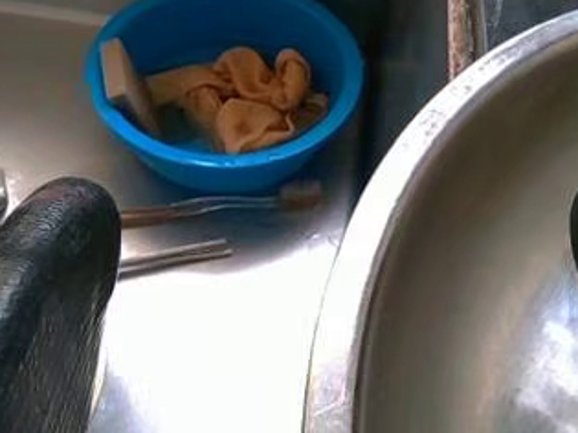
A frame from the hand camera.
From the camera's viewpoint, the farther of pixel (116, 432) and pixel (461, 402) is pixel (116, 432).
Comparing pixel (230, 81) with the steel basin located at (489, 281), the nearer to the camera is the steel basin located at (489, 281).
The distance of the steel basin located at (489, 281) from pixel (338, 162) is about 12.9 in.
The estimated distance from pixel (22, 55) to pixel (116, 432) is 11.4 in.
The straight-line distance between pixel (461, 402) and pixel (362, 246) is 1.5 in.
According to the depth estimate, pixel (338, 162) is 18.1 in from the camera.
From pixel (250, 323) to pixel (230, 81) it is 6.6 in.
